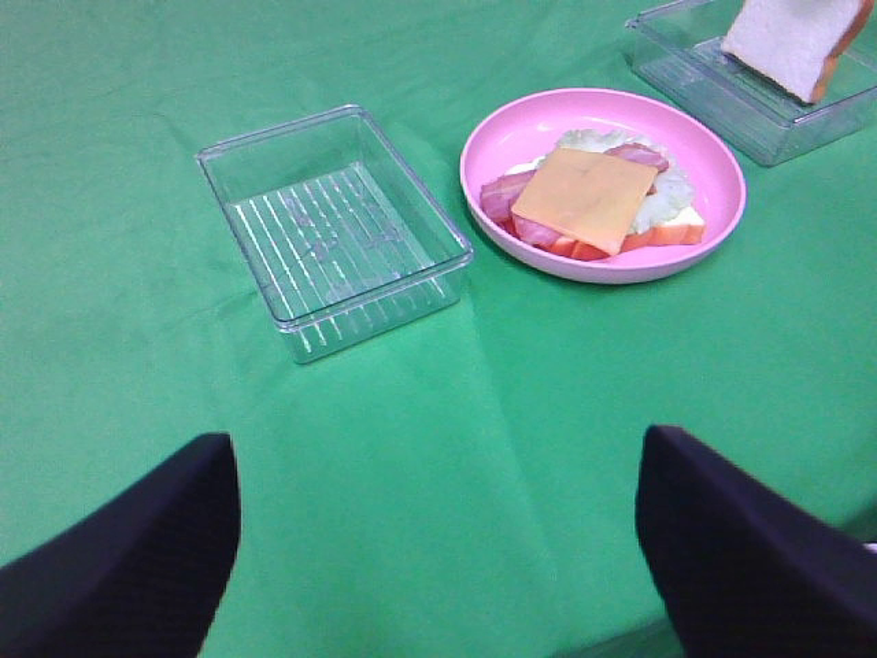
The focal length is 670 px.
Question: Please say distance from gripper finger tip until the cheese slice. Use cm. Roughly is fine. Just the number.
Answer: 40

